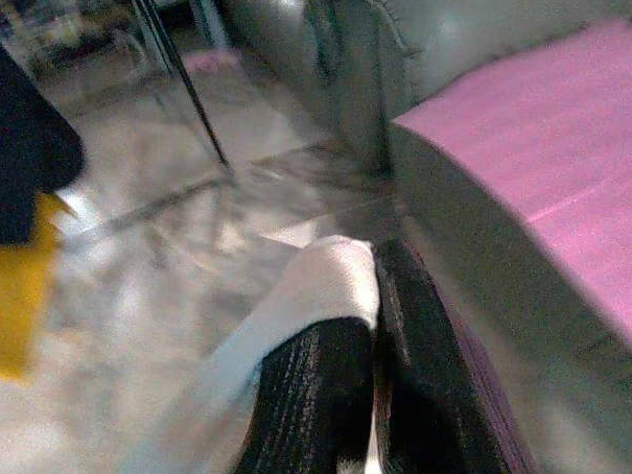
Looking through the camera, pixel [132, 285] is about 102.1 centimetres away.
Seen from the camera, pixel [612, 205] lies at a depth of 42.4 centimetres.
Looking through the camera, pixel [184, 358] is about 88.4 centimetres away.
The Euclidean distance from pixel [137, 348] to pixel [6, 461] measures 29.9 centimetres.
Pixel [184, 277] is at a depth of 100.9 centimetres.
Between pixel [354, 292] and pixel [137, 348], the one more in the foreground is pixel [354, 292].
